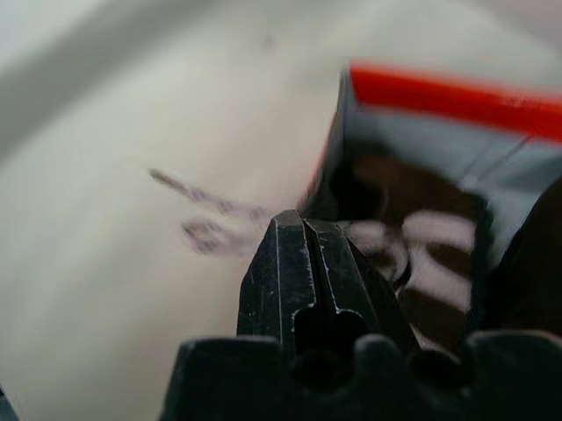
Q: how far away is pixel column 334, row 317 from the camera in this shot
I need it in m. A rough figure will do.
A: I'd say 0.06m.
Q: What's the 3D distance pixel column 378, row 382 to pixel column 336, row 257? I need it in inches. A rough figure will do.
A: Somewhere around 1in.
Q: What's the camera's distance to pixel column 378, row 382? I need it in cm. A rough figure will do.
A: The camera is 5cm from pixel column 378, row 382.
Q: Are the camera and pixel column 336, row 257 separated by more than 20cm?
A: No
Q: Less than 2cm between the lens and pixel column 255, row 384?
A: No
